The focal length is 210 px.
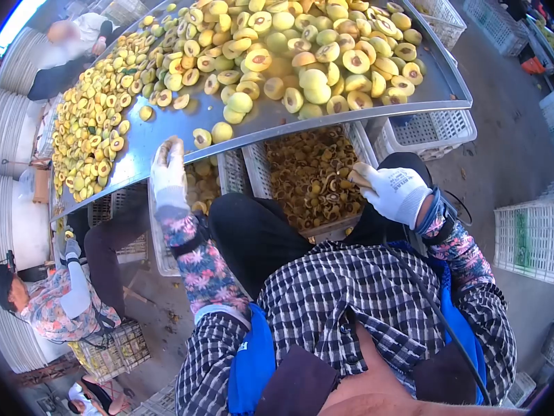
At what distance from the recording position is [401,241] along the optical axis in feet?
1.252

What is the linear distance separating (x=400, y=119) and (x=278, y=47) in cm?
58.2

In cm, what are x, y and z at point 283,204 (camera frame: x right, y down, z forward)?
(2.3, -1.3, 71.0)

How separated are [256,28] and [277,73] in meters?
0.146

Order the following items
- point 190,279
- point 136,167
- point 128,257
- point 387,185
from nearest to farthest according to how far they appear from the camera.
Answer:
point 387,185
point 190,279
point 136,167
point 128,257

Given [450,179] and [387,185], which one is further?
[450,179]

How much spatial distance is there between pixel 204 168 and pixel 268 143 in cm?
28.3

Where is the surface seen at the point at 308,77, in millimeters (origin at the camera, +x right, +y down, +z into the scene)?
(64, -273, 383)

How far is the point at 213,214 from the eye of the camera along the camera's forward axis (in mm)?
454

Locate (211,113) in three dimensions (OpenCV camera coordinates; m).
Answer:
(-0.181, -0.258, 0.525)

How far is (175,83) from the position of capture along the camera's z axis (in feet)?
1.722

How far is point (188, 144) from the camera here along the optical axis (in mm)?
537

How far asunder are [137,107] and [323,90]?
705mm

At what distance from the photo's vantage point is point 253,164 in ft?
2.073

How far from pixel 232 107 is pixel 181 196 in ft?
0.884

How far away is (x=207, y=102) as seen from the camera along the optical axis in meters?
0.529

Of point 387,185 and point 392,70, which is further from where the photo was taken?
point 392,70

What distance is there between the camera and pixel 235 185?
28.72 inches

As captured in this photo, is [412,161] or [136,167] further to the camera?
[136,167]

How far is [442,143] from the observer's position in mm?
487

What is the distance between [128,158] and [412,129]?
1.109 m

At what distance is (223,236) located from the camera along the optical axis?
453 mm

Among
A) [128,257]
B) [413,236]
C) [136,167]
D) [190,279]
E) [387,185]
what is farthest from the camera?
[128,257]
